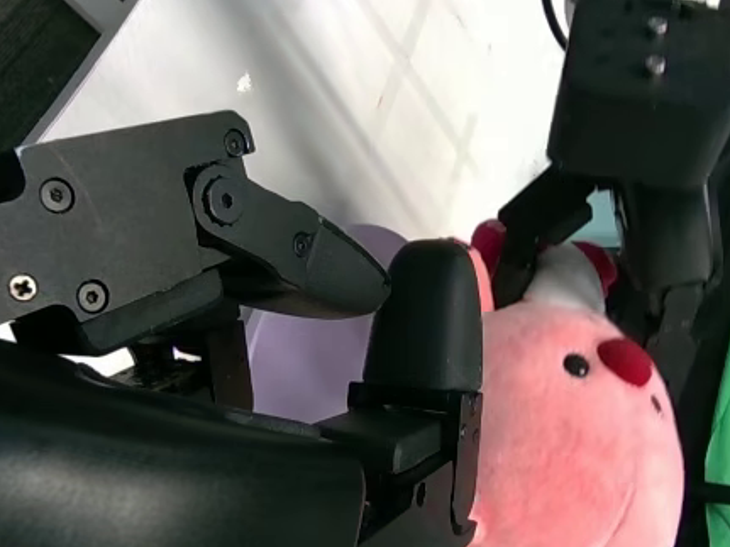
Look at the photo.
Relative to the camera, the spot at pixel (590, 544) sits at a depth of 0.23 metres.
Given the spot at pixel (282, 359) and the spot at pixel (544, 430), the farther one from the lens is the spot at pixel (282, 359).
The distance from the camera to the spot at pixel (266, 366) is 0.33 metres.
In the comparison between the spot at pixel (282, 336) and the spot at pixel (503, 505), the closer to the camera is the spot at pixel (503, 505).
Measured from the camera, the spot at pixel (329, 344) is 0.34 metres away.
Measured point to point, the spot at pixel (266, 366) and the spot at pixel (544, 430) are 0.15 metres apart.
